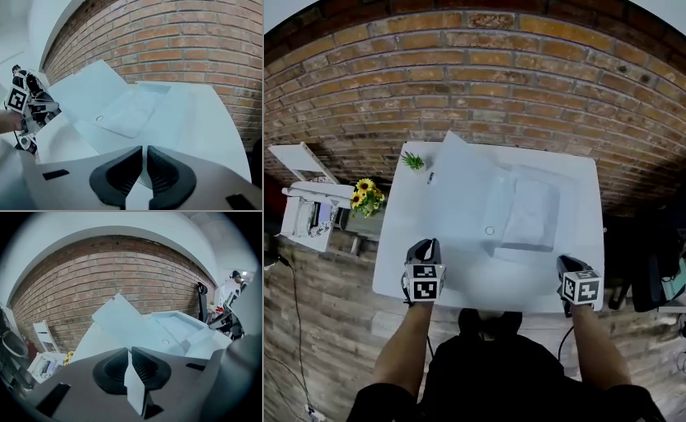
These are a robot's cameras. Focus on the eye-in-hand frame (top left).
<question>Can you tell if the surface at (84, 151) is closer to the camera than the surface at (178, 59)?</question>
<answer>Yes.</answer>
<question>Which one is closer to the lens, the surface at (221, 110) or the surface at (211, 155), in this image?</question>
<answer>surface at (211, 155)</answer>
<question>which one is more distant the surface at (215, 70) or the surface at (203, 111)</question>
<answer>surface at (215, 70)</answer>
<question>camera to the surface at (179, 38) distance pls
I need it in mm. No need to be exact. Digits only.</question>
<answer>287</answer>
